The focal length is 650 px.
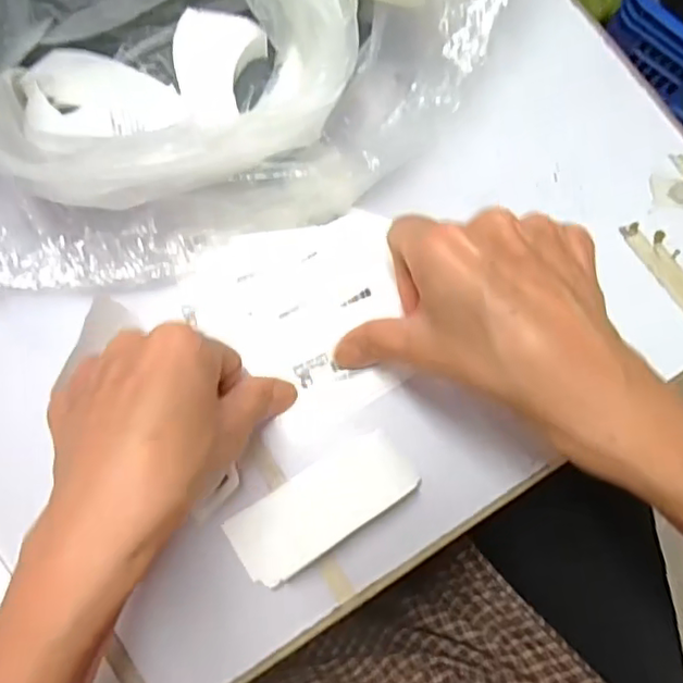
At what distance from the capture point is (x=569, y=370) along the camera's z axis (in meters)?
0.238

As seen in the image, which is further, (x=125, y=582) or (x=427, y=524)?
(x=427, y=524)

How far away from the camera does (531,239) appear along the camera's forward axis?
10.18 inches

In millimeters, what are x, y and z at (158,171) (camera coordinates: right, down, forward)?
(-76, -70, 263)

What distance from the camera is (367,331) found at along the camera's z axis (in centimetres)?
29.3

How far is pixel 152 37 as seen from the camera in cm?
31.6

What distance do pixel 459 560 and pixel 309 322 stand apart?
18.0 centimetres

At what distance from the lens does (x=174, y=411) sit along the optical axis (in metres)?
0.235

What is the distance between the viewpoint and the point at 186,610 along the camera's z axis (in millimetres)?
303

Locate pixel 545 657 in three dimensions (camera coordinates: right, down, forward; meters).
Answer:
(0.109, 0.169, 0.355)

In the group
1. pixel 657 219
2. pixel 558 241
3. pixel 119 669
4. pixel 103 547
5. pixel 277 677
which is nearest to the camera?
pixel 103 547

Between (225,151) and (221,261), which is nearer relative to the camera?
(225,151)

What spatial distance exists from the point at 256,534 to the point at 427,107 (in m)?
0.228

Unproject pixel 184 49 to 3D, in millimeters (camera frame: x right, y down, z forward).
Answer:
(-73, -135, 293)

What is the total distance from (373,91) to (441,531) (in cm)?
23.0

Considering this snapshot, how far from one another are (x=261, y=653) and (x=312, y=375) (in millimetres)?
131

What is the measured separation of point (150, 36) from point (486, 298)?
0.703 feet

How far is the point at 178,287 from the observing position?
32.5 cm

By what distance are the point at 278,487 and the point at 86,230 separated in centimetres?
15.6

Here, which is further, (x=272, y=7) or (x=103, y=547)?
(x=272, y=7)

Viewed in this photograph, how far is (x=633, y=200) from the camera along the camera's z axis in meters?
0.343

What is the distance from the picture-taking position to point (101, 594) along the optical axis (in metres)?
0.209

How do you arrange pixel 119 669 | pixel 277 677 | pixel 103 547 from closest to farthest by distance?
pixel 103 547 → pixel 119 669 → pixel 277 677
